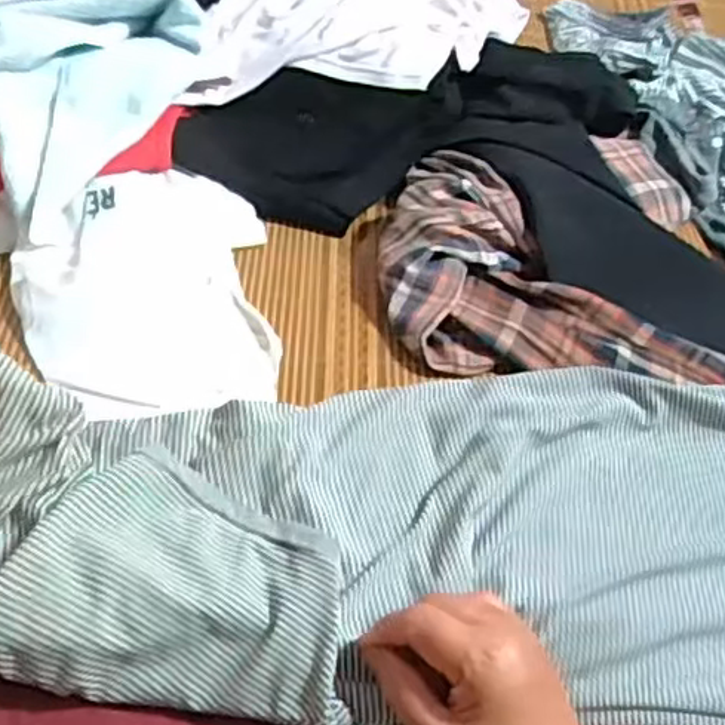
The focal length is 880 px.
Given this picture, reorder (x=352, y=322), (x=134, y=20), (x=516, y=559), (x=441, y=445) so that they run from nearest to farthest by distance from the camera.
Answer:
1. (x=516, y=559)
2. (x=441, y=445)
3. (x=352, y=322)
4. (x=134, y=20)

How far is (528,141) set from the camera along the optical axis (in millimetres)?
826

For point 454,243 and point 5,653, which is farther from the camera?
point 454,243

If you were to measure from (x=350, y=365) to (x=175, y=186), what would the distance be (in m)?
0.224

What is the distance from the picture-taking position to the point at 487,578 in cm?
53.7

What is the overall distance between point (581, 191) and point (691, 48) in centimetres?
40.4

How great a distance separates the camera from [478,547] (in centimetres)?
55.1

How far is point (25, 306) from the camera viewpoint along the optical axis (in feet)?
2.185

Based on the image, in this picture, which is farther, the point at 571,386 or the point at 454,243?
the point at 454,243

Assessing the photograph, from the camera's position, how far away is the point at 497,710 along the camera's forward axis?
44.0cm

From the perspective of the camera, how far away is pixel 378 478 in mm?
585

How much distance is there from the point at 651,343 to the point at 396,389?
0.220 meters

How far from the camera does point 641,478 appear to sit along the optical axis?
60.4 cm

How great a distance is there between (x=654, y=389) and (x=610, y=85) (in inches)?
13.93

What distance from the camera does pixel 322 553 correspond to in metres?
0.514

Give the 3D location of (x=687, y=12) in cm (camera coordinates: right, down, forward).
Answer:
(42.5, -45.7, 112.1)

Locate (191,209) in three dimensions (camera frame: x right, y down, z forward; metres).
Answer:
(-0.140, -0.127, 0.745)

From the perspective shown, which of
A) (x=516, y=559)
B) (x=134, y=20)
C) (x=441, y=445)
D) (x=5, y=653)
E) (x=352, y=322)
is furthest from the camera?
(x=134, y=20)

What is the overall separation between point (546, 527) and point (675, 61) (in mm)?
703

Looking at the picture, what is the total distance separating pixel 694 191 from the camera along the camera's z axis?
83.0 centimetres

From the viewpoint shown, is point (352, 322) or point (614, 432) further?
point (352, 322)

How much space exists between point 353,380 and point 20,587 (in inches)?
10.70

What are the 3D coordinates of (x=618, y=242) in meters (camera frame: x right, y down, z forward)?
(0.230, -0.107, 0.768)
